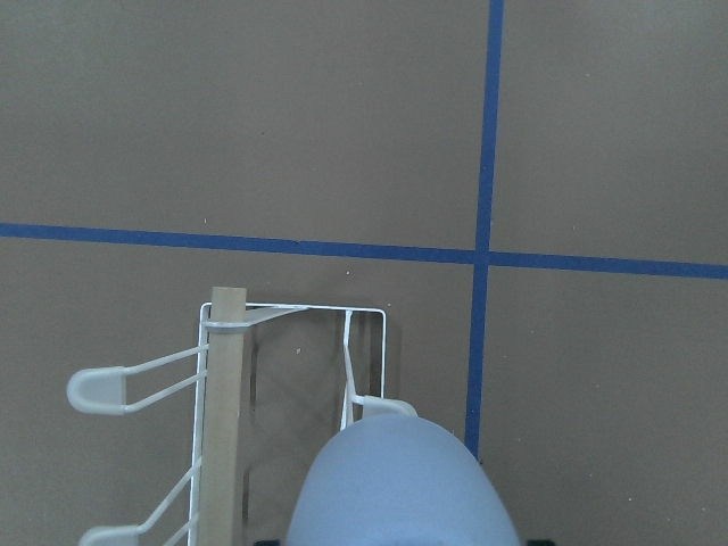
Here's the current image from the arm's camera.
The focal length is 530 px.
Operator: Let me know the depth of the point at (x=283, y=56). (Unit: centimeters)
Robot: Depth: 39.1 cm.
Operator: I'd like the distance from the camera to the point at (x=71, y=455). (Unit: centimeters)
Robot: Roughly 39.2 cm.
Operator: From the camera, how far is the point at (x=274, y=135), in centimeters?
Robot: The depth is 39.0 cm.
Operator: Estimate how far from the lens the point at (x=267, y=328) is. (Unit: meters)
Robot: Around 0.384 m.
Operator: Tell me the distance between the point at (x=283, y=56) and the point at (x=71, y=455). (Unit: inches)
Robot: Estimated: 13.2 in.
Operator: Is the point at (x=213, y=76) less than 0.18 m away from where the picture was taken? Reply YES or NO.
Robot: NO
